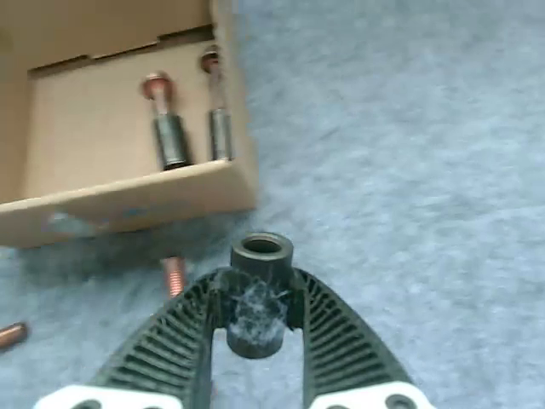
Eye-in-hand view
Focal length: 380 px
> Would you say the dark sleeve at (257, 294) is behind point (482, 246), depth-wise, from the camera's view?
No
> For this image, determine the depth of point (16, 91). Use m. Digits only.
0.254
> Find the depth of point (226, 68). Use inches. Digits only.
7.6
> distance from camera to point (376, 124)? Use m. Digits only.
0.215
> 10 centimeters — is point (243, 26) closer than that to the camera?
No
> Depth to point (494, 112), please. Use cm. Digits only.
20.5
